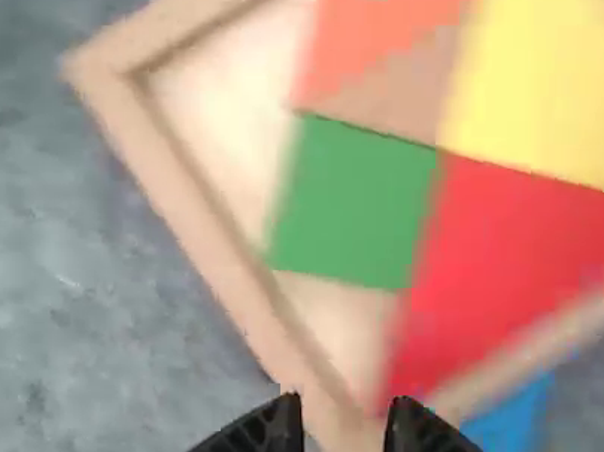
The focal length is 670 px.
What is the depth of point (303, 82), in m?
0.155
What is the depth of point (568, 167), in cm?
16.5
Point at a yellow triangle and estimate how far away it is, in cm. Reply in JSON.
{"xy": [551, 99], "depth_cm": 16.2}
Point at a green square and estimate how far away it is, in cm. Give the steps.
Location: (355, 196)
Endpoints: (335, 278), (370, 132)
Apparent span = sqrt((370 - 335)^2 + (278 - 132)^2) = 150 px
Real span ≈ 3.5 cm
Depth = focal length * real span / apparent span = 670 * 3.5 / 150 = 15.6 cm
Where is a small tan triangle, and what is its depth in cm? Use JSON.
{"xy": [397, 99], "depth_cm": 15.8}
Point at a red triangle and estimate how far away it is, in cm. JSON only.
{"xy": [516, 243], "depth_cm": 16.6}
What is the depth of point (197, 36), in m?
0.155
